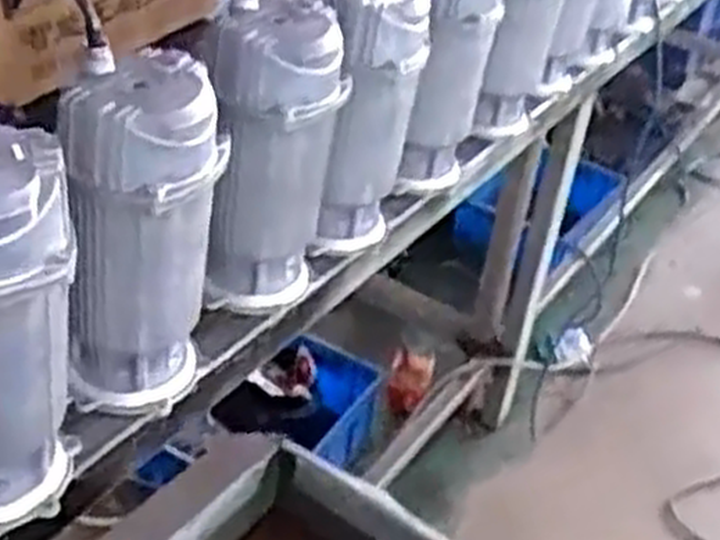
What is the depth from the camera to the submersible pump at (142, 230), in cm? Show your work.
Edge pixels: (140, 50), (156, 409)
True size across the line of sight: about 30.1 cm
Size in pixels = sqrt((156 - 140)^2 + (409 - 50)^2) = 359 px
Focal length: about 1070 px
Distance from the camera = focal length * true size / size in pixels = 1070 * 30.1 / 359 = 89.7 cm
